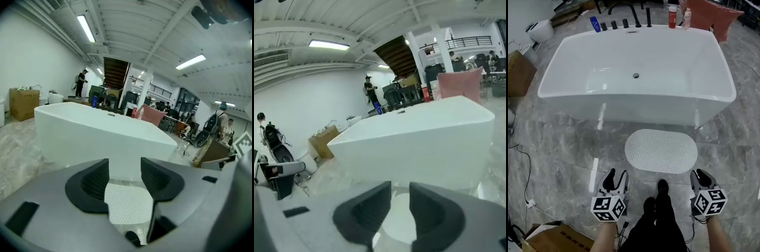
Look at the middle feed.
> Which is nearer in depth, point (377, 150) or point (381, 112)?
Point (377, 150)
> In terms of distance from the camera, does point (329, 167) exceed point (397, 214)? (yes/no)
Yes
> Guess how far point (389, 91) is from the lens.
313.7 cm
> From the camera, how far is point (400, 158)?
57.0 cm
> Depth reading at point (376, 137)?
58.2 cm
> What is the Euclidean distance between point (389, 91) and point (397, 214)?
318.5 cm
